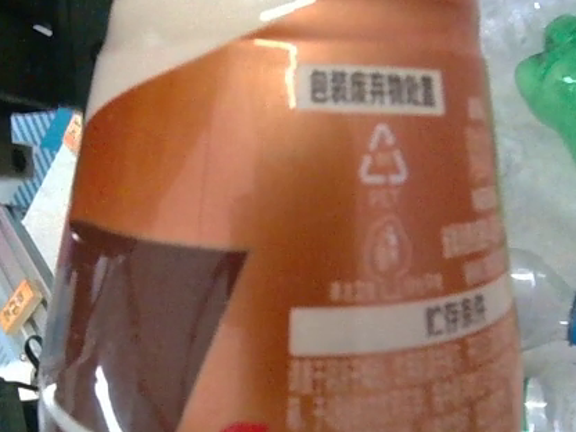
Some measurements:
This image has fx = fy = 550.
> Is point (316, 424) at less than 6 centimetres from the camera?
Yes
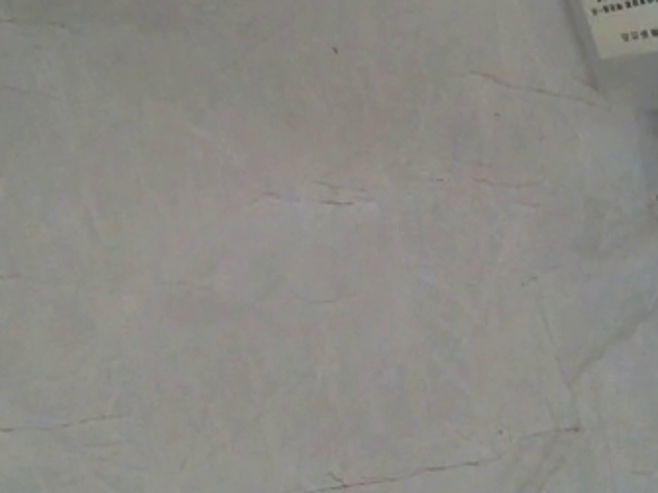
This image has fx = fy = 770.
> Is point (307, 36) at less than 31 centimetres from the camera?
Yes
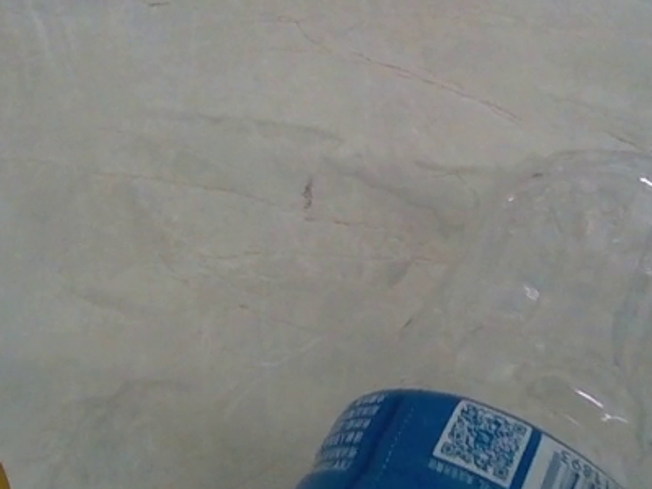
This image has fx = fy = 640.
> Is point (582, 5) at less than 13 centimetres from the camera?
No
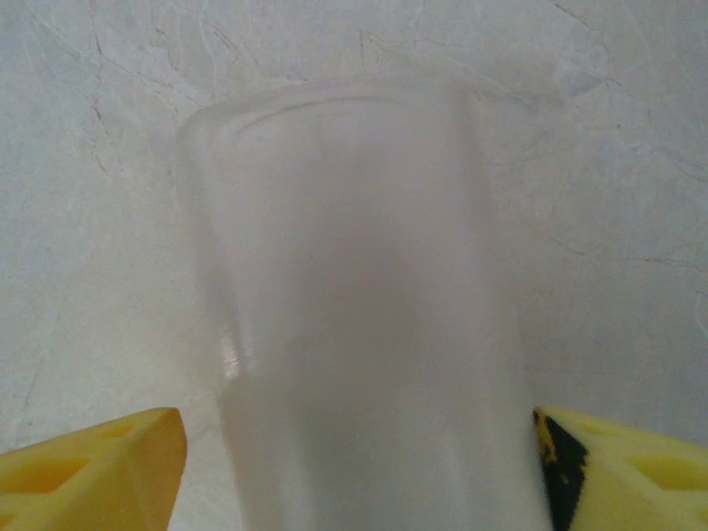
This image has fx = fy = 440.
> Is point (358, 399) at less than 5.1 centimetres from the camera?
No
